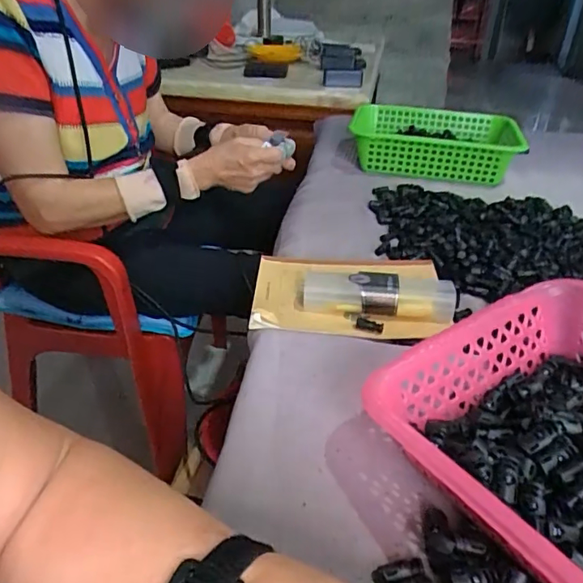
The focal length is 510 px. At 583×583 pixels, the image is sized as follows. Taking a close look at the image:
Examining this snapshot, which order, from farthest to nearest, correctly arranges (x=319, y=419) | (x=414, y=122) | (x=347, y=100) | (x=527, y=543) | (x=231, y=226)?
(x=347, y=100) → (x=414, y=122) → (x=231, y=226) → (x=319, y=419) → (x=527, y=543)

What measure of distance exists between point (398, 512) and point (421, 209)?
0.49 m

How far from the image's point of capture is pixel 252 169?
758 millimetres

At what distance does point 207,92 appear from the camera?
1729 millimetres

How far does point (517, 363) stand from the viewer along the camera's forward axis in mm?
410

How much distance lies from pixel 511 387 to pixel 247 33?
7.833ft

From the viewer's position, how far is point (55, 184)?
0.68 meters

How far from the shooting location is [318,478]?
1.193ft

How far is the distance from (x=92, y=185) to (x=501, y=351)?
58.1cm

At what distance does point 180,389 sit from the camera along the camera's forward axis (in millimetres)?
865

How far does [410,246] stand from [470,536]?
1.335 ft

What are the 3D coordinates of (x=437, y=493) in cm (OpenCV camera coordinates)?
(10.0, 13.8, 35.0)

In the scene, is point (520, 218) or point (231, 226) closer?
point (520, 218)

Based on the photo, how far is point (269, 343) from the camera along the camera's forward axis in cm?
48.3

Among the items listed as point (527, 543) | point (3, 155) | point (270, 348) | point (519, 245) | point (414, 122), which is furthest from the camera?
point (414, 122)

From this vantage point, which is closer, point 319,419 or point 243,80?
point 319,419

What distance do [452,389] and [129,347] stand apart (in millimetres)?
587

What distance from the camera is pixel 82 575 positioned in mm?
256

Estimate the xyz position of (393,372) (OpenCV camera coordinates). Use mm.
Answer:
(72, 57, 363)

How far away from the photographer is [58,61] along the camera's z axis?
683 millimetres

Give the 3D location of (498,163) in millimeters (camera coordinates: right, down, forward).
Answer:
(343, -213, 850)

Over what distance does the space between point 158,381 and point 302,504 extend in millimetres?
555

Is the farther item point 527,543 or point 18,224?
point 18,224
